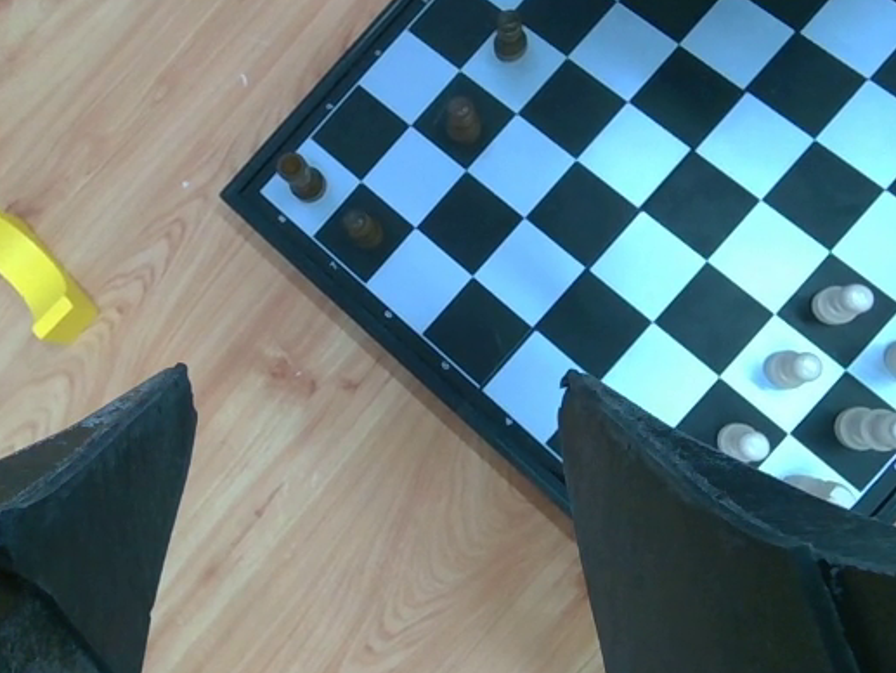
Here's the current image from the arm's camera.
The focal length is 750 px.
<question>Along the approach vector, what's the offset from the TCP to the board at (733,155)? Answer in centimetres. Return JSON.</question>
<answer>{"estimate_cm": 17.7}</answer>
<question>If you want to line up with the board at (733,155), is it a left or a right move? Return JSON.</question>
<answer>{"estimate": "right"}</answer>
